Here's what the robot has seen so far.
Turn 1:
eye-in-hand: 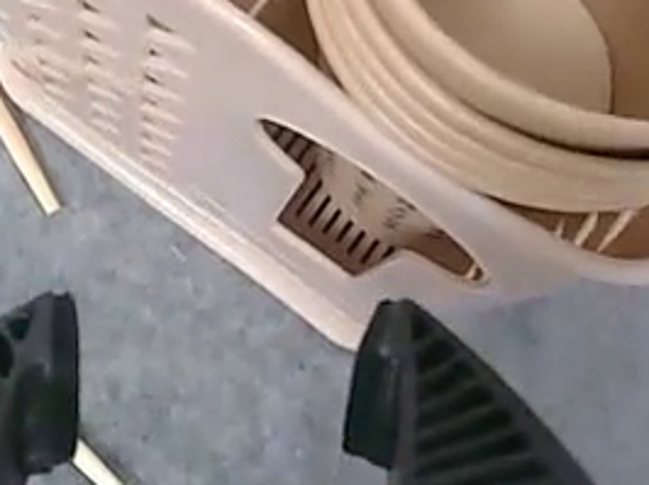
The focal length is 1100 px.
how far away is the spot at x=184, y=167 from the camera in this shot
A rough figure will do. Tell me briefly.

The camera is 262 millimetres from the spot at x=184, y=167.

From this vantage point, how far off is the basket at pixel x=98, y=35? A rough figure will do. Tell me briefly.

205 millimetres from the camera.

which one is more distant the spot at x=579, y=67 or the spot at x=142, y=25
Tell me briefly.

The spot at x=579, y=67 is further.

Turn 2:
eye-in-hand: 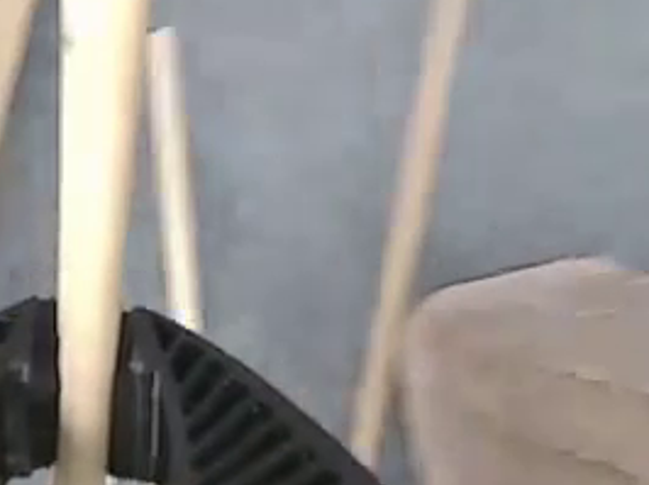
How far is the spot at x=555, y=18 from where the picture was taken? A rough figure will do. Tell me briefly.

Looks like 335 millimetres.

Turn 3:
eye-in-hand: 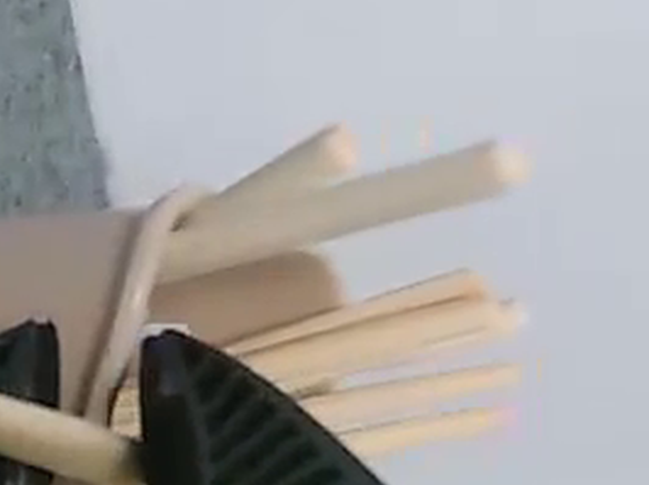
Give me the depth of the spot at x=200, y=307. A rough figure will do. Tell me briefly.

Looks like 173 millimetres.

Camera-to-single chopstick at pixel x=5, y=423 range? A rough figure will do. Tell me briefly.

Estimated at 106 millimetres.

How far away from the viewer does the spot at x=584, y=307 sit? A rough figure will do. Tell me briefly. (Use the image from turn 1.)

It's about 328 millimetres away.

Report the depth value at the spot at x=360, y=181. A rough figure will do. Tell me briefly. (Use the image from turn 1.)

The camera is 204 millimetres from the spot at x=360, y=181.

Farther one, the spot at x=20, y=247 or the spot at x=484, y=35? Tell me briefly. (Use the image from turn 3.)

The farther one is the spot at x=484, y=35.

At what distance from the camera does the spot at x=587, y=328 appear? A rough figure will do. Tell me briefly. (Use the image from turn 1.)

That's 328 millimetres.

